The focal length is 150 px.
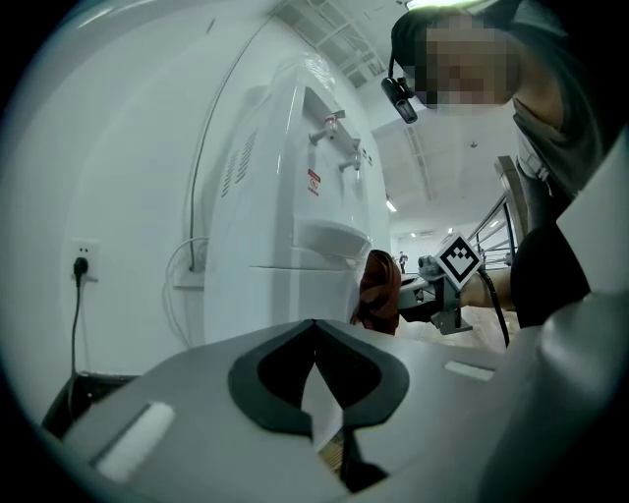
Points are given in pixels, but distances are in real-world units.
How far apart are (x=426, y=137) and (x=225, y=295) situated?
4395 mm

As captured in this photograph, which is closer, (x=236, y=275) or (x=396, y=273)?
(x=236, y=275)

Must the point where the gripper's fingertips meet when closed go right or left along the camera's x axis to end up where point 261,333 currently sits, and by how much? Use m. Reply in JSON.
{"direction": "left", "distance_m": 0.039}

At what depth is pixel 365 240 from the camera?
225 mm

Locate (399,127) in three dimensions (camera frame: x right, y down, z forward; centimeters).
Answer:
(107.2, -152.9, 139.2)

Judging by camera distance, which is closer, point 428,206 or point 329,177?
point 329,177

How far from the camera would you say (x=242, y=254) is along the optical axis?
0.564 feet

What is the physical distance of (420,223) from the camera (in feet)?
19.117

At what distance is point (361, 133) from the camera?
1.239m

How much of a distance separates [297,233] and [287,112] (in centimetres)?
19.1

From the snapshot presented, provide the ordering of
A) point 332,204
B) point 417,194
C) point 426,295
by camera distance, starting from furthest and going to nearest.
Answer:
point 417,194
point 332,204
point 426,295

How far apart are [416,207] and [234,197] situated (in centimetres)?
671.8

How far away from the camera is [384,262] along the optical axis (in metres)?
0.223

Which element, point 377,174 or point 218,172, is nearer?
point 218,172

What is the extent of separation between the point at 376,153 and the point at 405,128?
0.576 meters

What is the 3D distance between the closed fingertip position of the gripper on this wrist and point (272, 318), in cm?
5.2

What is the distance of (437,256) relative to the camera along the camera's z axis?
0.184 metres

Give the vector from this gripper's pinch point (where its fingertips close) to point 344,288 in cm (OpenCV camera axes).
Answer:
(4.0, 0.8, 11.5)

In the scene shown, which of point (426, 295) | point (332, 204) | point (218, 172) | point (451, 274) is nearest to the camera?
point (451, 274)

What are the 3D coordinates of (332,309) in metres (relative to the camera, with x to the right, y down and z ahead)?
(0.026, 0.085, 0.198)

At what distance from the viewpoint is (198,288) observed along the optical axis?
305mm

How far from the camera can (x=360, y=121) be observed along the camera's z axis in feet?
4.291

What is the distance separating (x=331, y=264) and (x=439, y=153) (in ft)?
15.897

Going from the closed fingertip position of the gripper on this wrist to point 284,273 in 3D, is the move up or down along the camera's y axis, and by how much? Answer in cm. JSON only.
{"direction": "up", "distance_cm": 2.9}

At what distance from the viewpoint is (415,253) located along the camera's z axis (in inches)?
249.30

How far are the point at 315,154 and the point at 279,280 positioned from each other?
0.242 m

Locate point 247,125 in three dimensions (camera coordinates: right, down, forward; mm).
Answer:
(-174, -325, 302)
